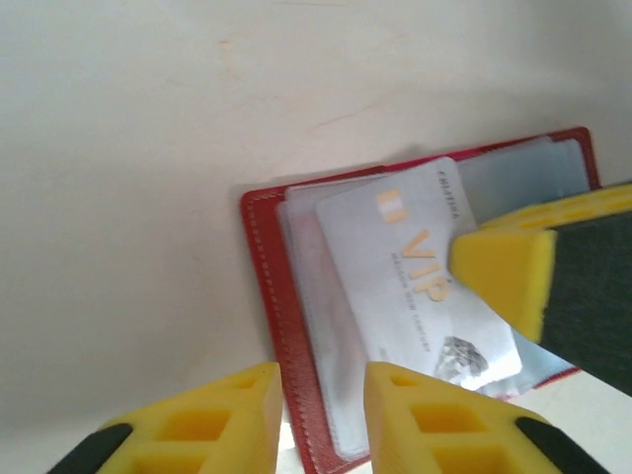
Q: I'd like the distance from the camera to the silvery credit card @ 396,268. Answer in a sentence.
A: The silvery credit card @ 396,268 sits 14.5 centimetres from the camera.
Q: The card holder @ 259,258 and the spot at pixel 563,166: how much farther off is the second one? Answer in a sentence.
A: The offset in depth of the spot at pixel 563,166 relative to the card holder @ 259,258 is 3.6 centimetres.
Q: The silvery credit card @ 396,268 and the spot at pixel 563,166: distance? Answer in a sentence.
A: The 3D distance between the silvery credit card @ 396,268 and the spot at pixel 563,166 comes to 9.8 centimetres.
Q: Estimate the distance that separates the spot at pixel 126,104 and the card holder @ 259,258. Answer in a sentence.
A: The spot at pixel 126,104 and the card holder @ 259,258 are 6.9 centimetres apart.
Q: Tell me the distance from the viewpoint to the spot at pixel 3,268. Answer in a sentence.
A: The camera sees the spot at pixel 3,268 at a depth of 11.9 centimetres.
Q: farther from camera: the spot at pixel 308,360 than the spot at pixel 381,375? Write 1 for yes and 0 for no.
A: 1
